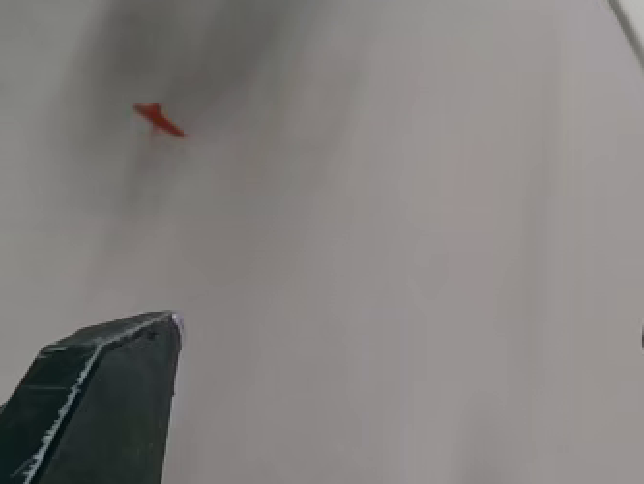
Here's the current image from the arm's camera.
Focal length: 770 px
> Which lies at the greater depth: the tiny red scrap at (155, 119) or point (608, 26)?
point (608, 26)
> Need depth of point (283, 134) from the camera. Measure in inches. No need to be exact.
about 9 in
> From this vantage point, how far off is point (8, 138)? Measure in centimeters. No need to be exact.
about 19 cm
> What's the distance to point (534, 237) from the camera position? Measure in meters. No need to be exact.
about 0.25 m
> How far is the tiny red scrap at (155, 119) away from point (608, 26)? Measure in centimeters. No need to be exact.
about 21 cm
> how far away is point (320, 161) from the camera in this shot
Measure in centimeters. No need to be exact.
about 23 cm
